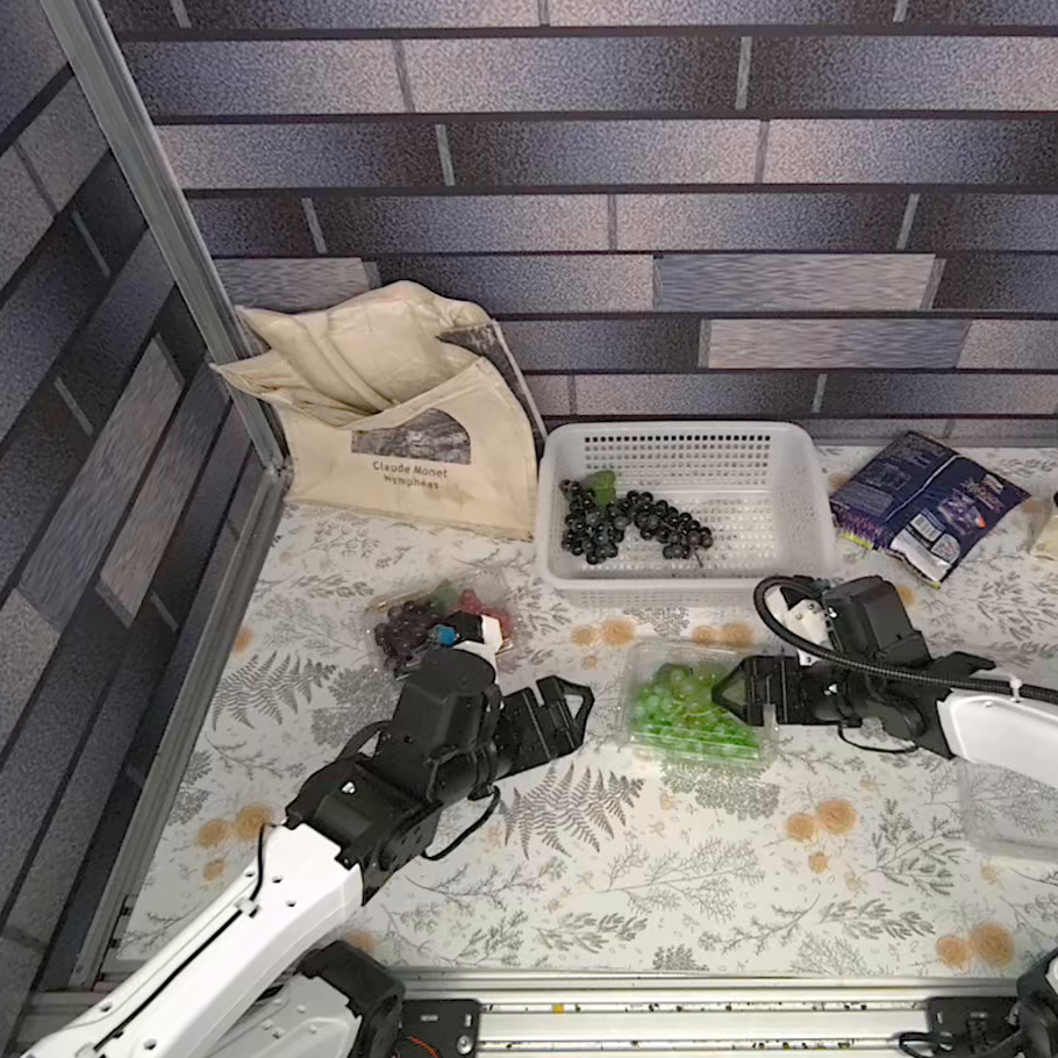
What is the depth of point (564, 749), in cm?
71.5
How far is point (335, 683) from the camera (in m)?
0.99
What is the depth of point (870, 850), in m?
0.87
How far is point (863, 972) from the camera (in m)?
0.80
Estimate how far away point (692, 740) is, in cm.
89.5
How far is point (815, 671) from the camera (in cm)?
80.6
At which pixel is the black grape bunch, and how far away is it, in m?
(595, 514), 1.047 m
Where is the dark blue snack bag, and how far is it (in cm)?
(937, 509), 110.6 cm
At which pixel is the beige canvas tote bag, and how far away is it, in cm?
(437, 429), 108.3 cm
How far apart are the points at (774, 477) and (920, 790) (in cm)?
43.6
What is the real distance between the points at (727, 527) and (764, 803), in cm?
37.8
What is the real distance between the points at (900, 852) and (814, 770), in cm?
11.8
